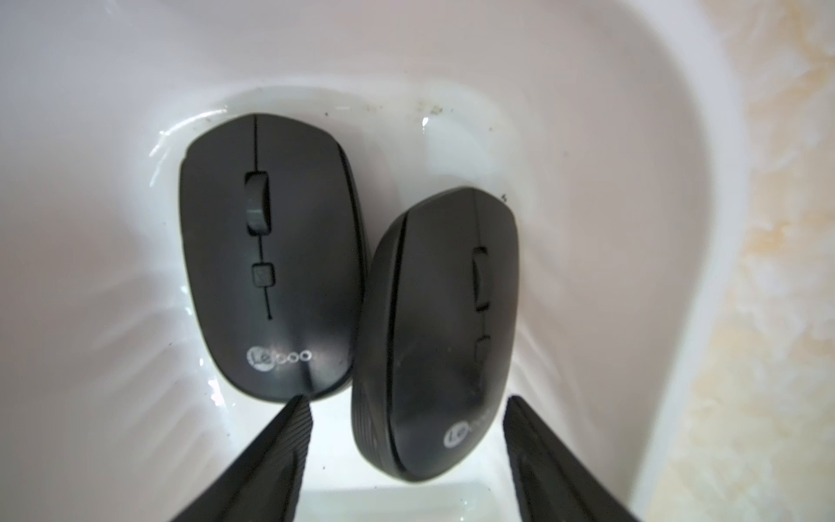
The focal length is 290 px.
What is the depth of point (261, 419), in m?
0.137
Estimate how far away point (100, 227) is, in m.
0.092
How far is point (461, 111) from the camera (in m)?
0.094
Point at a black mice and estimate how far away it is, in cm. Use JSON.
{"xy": [271, 222], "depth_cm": 8.3}
